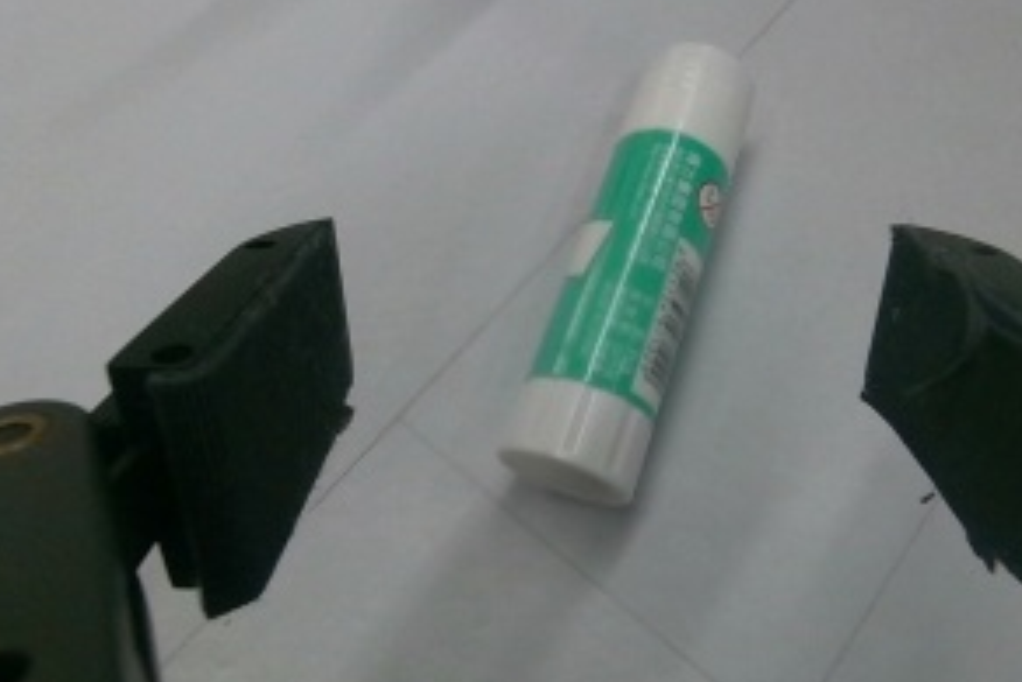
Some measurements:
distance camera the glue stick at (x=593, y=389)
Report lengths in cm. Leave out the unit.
12.9
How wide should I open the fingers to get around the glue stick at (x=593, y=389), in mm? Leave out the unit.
24
